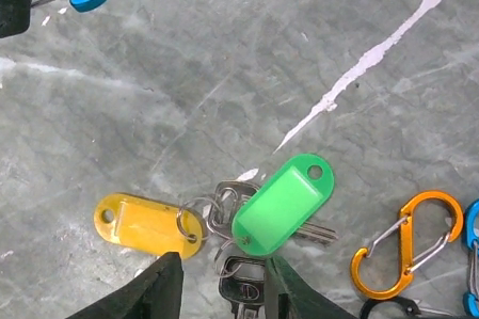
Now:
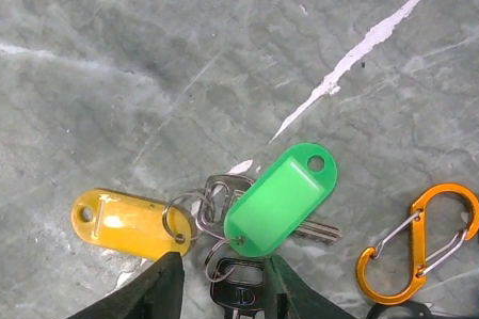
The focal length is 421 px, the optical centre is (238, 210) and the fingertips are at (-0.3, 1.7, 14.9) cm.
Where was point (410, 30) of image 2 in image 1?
[398, 55]
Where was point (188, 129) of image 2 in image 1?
[201, 140]
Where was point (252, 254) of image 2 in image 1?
[257, 253]
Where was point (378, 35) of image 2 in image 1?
[370, 60]
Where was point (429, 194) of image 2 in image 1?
[416, 200]
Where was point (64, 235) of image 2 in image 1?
[87, 234]
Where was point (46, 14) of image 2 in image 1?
[77, 38]
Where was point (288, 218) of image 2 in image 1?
[290, 220]
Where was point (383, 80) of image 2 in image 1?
[375, 99]
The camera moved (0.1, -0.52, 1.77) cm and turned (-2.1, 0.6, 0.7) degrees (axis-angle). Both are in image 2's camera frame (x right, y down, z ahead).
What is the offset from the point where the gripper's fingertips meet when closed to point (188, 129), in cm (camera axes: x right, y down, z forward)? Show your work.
Match in image 1: (201, 140)
Lens distortion: small
Corrected for the turn = (201, 140) rotated by (2.1, -0.6, -0.7) degrees = (195, 124)
Shift in x = 195 - 188 = 7 px, too small to triangulate
Depth ≈ 15.8 cm
Right of the camera = (x - centre x) · depth / focal length = (188 - 238) · 15.8 / 421 = -1.9 cm
Down from the camera = (y - centre y) · depth / focal length = (129 - 210) · 15.8 / 421 = -3.0 cm
From the fingertips = (right, down, depth) - fingertips = (-1.9, -3.0, 15.8) - (-0.3, 1.7, 14.9) = (-1.6, -4.7, 0.9) cm
If I closed now, would that point be between the fingertips? no
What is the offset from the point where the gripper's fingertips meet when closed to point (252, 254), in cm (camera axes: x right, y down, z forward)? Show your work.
Match in image 1: (257, 253)
Lens distortion: small
Corrected for the turn = (257, 253) rotated by (2.1, -0.6, -0.7) degrees = (253, 237)
Shift in y = 237 - 254 = -17 px
Pixels from centre = 237 - 210 = 27 px
Depth = (focal length · move down - pixels from centre · move ahead) / shift = (421 · (-0.52) - 27 · 1.77) / (-17) = (-218.92 - 47.79) / (-17) = -266.71 / (-17) = 15.7 cm
Right of the camera = (x - centre x) · depth / focal length = (252 - 238) · 15.7 / 421 = 0.5 cm
Down from the camera = (y - centre y) · depth / focal length = (254 - 210) · 15.7 / 421 = 1.6 cm
From the fingertips = (right, down, depth) - fingertips = (0.5, 1.6, 15.7) - (-0.3, 1.7, 14.9) = (0.8, -0.1, 0.8) cm
If I closed now, would that point be between the fingertips? maybe
